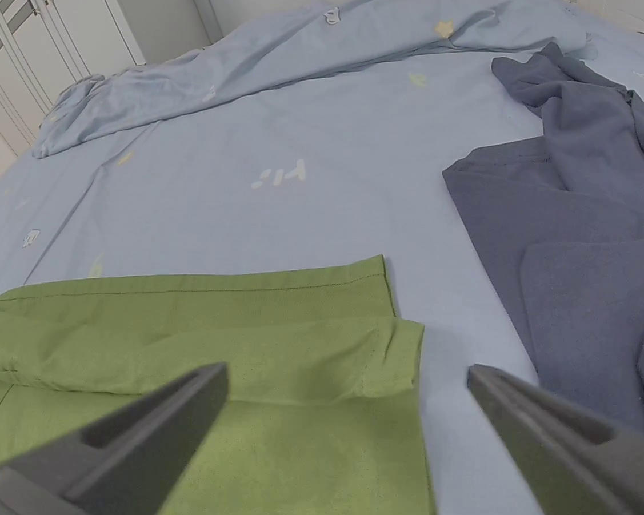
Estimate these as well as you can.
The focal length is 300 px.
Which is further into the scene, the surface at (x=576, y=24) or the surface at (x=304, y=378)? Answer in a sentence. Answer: For the surface at (x=576, y=24) versus the surface at (x=304, y=378), the deeper object is the surface at (x=576, y=24).
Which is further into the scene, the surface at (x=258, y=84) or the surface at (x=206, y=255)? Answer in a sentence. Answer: For the surface at (x=258, y=84) versus the surface at (x=206, y=255), the deeper object is the surface at (x=258, y=84).
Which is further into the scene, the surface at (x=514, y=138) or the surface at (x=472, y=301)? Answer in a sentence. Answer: For the surface at (x=514, y=138) versus the surface at (x=472, y=301), the deeper object is the surface at (x=514, y=138).
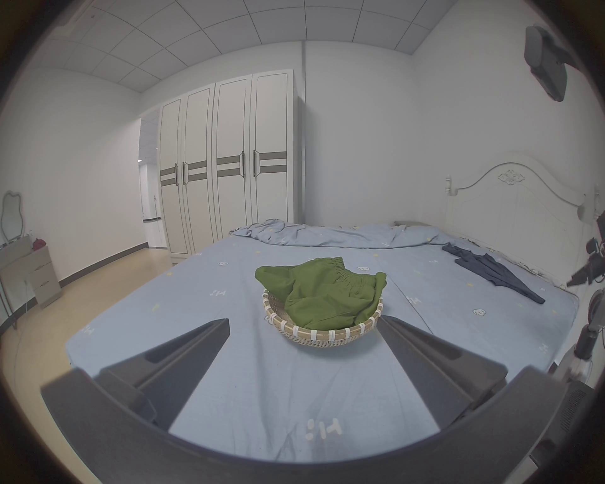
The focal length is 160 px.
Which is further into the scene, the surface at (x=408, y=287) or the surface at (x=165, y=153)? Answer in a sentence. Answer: For the surface at (x=408, y=287) versus the surface at (x=165, y=153), the deeper object is the surface at (x=165, y=153).
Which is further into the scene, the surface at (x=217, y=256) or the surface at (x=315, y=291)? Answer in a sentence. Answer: For the surface at (x=217, y=256) versus the surface at (x=315, y=291), the deeper object is the surface at (x=217, y=256).
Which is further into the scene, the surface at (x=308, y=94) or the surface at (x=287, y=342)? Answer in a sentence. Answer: For the surface at (x=308, y=94) versus the surface at (x=287, y=342), the deeper object is the surface at (x=308, y=94).
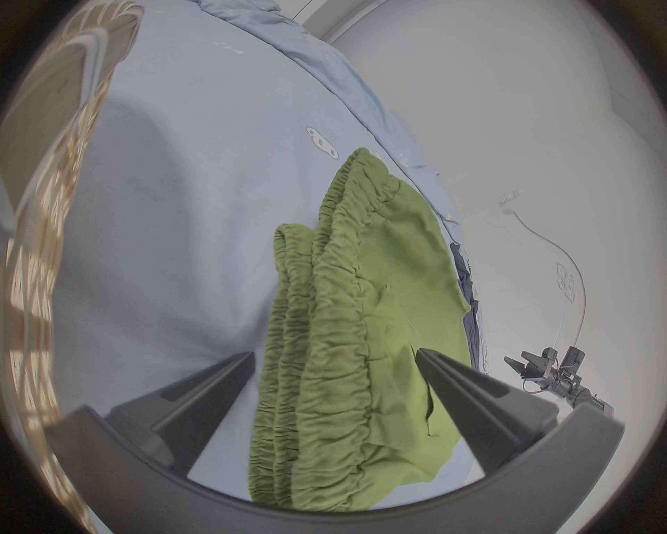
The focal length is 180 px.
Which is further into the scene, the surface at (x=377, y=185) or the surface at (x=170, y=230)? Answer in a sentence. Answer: For the surface at (x=377, y=185) versus the surface at (x=170, y=230), the deeper object is the surface at (x=377, y=185).
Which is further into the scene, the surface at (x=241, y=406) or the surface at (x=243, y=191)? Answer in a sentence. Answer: For the surface at (x=241, y=406) versus the surface at (x=243, y=191), the deeper object is the surface at (x=243, y=191).
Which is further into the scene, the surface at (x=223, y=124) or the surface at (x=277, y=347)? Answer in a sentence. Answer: For the surface at (x=223, y=124) versus the surface at (x=277, y=347), the deeper object is the surface at (x=223, y=124).
